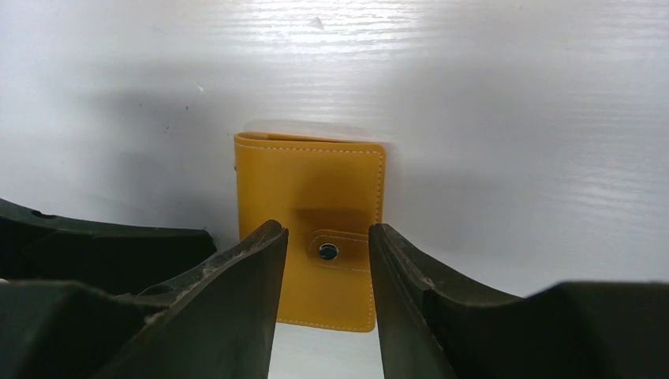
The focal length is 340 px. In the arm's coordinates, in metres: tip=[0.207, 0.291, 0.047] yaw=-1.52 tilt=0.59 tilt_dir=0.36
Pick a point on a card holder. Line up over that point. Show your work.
Card holder: at (310, 179)
Spot straight below the gripper: (335, 212)
Gap right in the picture ≈ -0.012 m
Gap up in the picture ≈ 0.017 m
Picture right, in the arm's axes = (cos(yaw), sin(yaw)) = (cos(-1.52), sin(-1.52)) = (0.051, -0.999)
Picture up, in the arm's axes = (-sin(yaw), cos(yaw)) = (0.999, 0.051)
Move = gap right × picture right + gap up × picture up = -0.012 × (0.051, -0.999) + 0.017 × (0.999, 0.051) = (0.016, 0.013) m
Target = tip + move = (0.207, 0.291) + (0.016, 0.013) = (0.223, 0.304) m
Distance to move = √(0.016² + 0.013²) = 0.021 m
Lined up before the move (within 0.02 m)? 0.021 ≥ 0.02, so no
